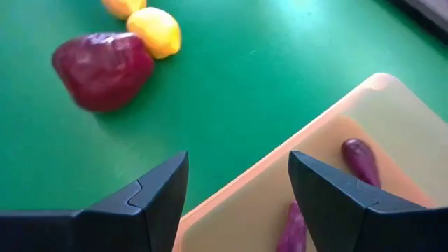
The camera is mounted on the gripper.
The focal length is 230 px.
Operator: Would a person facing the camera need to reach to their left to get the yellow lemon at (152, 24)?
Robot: no
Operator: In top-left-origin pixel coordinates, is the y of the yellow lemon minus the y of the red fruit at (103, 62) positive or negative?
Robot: negative
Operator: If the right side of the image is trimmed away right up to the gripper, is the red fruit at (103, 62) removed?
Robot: no
